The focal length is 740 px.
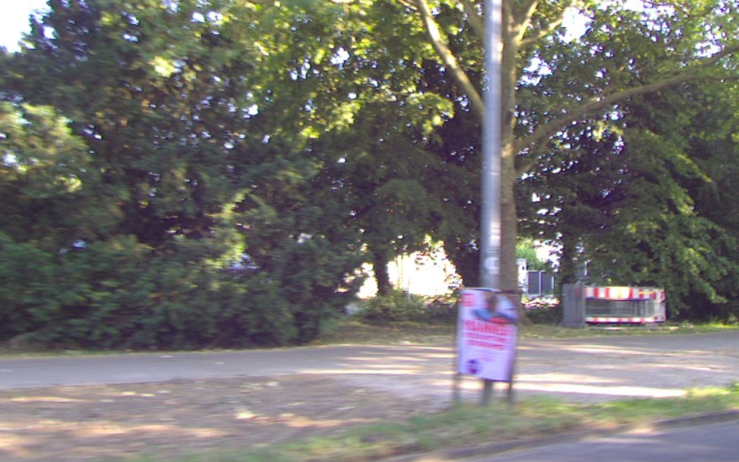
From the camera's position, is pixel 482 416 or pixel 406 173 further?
pixel 406 173

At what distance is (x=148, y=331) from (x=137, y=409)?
3944 mm

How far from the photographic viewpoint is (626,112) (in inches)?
1031

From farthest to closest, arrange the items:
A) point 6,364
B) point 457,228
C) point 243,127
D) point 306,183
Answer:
point 457,228 → point 243,127 → point 306,183 → point 6,364

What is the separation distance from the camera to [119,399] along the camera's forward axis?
355 inches

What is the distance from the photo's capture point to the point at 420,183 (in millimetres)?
20586

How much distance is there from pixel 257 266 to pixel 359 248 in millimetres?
3256

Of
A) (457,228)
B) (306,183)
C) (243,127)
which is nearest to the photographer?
(306,183)

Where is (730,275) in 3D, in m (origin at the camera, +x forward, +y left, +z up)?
(24.31, -11.37, -1.38)

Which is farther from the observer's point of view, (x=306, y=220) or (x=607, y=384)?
(x=306, y=220)

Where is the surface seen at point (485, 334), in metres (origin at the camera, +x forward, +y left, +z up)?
(7.57, -1.16, -1.00)

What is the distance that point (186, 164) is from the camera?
46.4 feet

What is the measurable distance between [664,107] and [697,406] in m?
19.3

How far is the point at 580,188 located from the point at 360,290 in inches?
430

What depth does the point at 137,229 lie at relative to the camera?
1531 cm

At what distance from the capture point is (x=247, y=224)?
14055 mm

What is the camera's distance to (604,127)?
2362 centimetres

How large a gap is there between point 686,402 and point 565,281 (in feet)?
44.5

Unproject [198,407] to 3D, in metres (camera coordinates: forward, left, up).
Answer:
(9.00, 2.11, -2.10)

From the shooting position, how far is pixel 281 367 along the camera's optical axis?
12.0m

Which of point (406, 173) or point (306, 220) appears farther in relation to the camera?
point (406, 173)

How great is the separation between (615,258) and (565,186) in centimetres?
270

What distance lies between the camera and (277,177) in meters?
14.2
